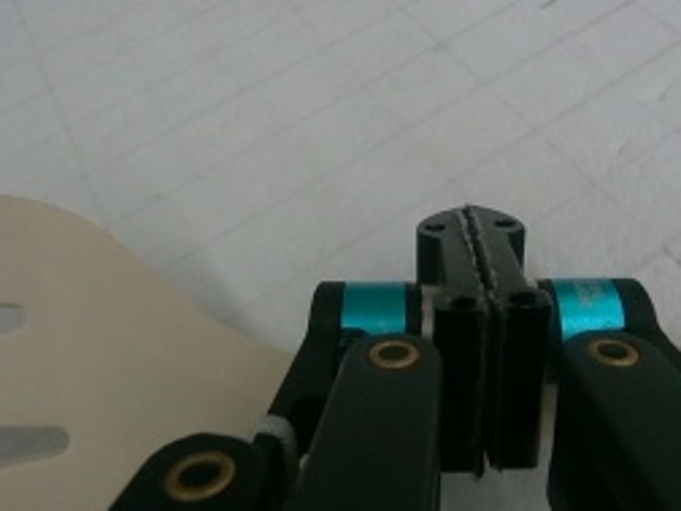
Let me know how far beyond the surface at [395, 398] the surface at [133, 155] sits along the viewing direction.
Answer: 93 millimetres
Is the distance from the camera to the surface at [585, 290] smaller than the distance from the camera to the surface at [74, 371]?
Answer: yes
the depth at the surface at [463, 385]?
Answer: 73 millimetres
Which is farther out, the surface at [252, 171] or the surface at [33, 488]?
Answer: the surface at [252, 171]
